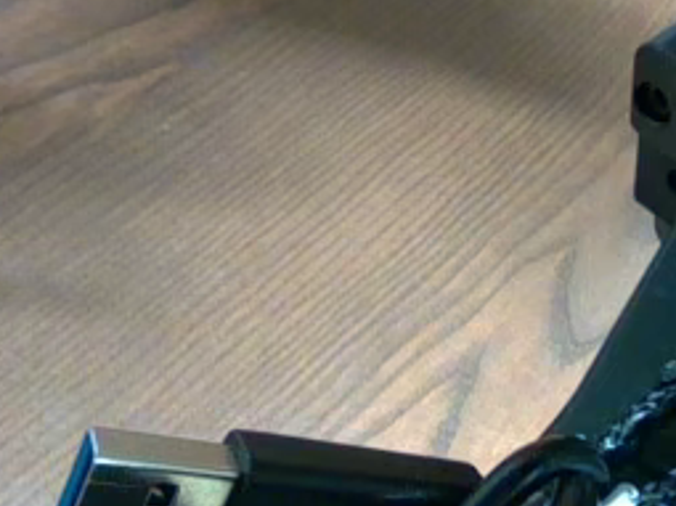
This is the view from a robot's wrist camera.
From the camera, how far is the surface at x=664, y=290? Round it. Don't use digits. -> Five inches
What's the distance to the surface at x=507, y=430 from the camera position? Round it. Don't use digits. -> Fifteen inches
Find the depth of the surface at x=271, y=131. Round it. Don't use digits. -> Fifteen inches
